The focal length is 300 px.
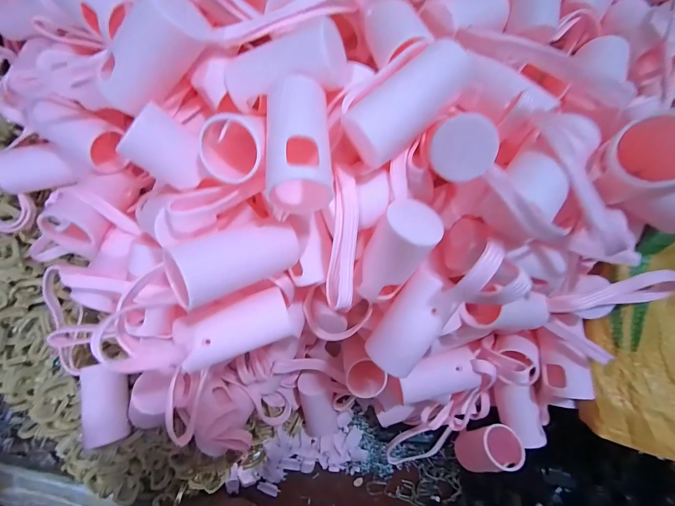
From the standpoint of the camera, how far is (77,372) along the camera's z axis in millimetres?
242

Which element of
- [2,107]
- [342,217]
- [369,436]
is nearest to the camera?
[342,217]

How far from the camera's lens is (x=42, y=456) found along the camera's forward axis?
0.33 metres

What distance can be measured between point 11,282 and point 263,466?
0.29 meters

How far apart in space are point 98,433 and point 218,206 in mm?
222

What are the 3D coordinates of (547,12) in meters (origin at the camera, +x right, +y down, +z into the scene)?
(0.139, -0.159, 0.201)

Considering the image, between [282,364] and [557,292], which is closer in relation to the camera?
[557,292]

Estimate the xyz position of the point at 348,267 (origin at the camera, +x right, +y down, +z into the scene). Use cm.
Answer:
(0.6, 0.8, 16.5)

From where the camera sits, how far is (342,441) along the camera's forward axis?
32.3 centimetres

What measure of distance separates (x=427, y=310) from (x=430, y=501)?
30.2cm

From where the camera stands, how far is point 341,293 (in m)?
0.17

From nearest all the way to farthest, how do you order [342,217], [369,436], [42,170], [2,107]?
[342,217]
[2,107]
[42,170]
[369,436]

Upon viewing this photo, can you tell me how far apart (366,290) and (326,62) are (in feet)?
0.42

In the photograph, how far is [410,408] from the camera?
0.955ft

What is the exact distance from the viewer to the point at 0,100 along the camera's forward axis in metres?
0.20

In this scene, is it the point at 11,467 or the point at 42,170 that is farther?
the point at 11,467

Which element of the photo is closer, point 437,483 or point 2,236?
point 2,236

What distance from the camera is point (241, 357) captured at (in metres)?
0.24

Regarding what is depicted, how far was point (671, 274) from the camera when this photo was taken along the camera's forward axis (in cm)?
19.7

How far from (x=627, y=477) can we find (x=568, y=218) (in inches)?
12.15

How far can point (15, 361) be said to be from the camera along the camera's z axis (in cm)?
27.1

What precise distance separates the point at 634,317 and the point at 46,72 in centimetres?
43.7

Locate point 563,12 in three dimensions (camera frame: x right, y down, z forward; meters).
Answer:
(0.162, -0.172, 0.218)
